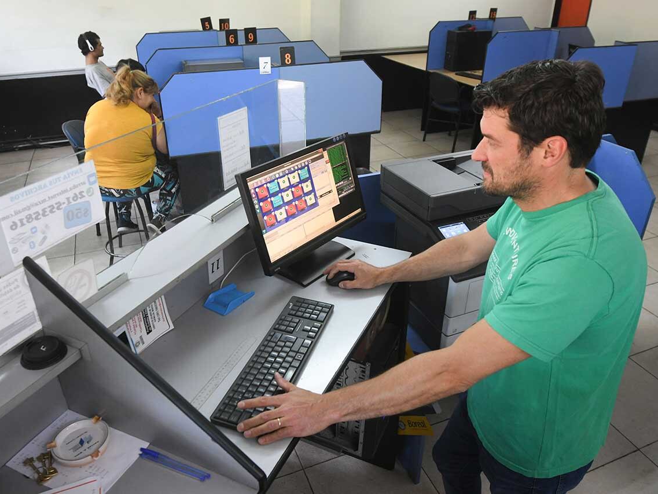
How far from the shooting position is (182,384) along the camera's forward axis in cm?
125

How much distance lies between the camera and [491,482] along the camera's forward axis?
1318mm

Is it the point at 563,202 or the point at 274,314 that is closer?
the point at 563,202

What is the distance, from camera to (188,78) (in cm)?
311

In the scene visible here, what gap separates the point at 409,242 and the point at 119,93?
1859 millimetres

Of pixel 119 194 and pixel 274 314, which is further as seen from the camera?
pixel 119 194

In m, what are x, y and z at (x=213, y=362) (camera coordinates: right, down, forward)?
(-0.30, 0.30, 1.32)

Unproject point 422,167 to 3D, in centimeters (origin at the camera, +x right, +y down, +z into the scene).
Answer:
(38, -32, 204)

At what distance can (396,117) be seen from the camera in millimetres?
6402

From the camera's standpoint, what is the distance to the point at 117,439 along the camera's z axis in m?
1.05

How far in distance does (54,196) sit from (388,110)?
6085mm

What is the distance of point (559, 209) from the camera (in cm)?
103

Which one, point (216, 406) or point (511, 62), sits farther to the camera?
point (511, 62)

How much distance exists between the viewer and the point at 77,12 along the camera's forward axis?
17.4 ft

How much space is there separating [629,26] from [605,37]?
1.22ft

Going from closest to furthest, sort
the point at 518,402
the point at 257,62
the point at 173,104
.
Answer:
1. the point at 518,402
2. the point at 173,104
3. the point at 257,62

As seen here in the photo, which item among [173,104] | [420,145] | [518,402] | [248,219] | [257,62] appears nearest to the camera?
[518,402]

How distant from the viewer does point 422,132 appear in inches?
233

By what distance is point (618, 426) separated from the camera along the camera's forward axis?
2.13m

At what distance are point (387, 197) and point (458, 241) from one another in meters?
0.60

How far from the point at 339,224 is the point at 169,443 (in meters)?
0.95

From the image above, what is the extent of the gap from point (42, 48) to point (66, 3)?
540mm

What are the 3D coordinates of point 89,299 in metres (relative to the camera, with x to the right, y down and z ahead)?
(-0.53, 0.12, 1.11)
